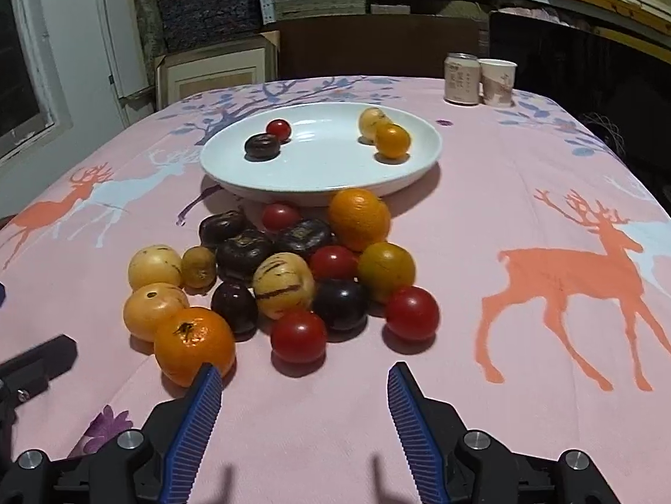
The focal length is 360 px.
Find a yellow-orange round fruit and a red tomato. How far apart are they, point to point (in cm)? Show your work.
Yellow-orange round fruit: pixel (360, 219), depth ~ 24.3 cm
Red tomato: pixel (412, 314), depth ~ 18.7 cm
Gap in the image plane ~ 6.3 cm
Depth gap = 24.3 - 18.7 = 5.6 cm
Total distance = sqrt(gap in the image plane**2 + depth gap**2) = sqrt(6.3**2 + 5.6**2) = 8.4 cm
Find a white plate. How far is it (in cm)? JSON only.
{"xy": [324, 158], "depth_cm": 38.5}
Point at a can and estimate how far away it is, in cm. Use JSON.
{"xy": [461, 67], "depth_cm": 49.8}
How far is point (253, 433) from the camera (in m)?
0.168
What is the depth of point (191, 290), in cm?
25.6
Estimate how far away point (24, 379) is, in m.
0.108
